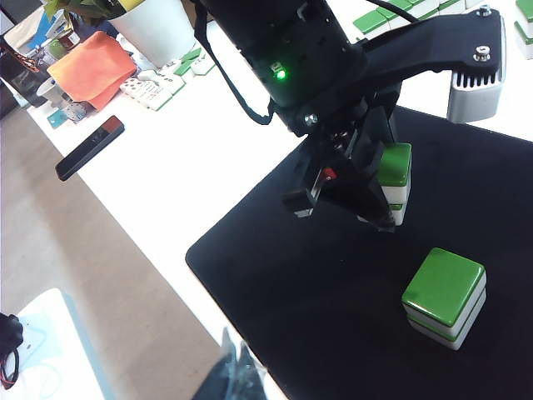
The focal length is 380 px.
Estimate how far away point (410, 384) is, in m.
0.25
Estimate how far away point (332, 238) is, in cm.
34.6
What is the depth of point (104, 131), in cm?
73.9
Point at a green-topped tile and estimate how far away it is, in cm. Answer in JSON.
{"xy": [439, 291], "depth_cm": 23.0}
